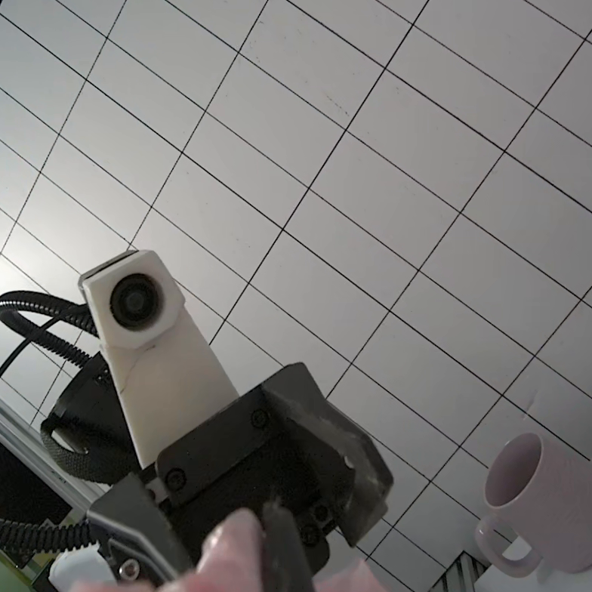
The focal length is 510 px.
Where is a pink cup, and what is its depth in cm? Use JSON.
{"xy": [548, 491], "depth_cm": 49.0}
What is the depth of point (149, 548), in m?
0.16
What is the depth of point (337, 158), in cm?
64.4
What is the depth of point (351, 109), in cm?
63.3
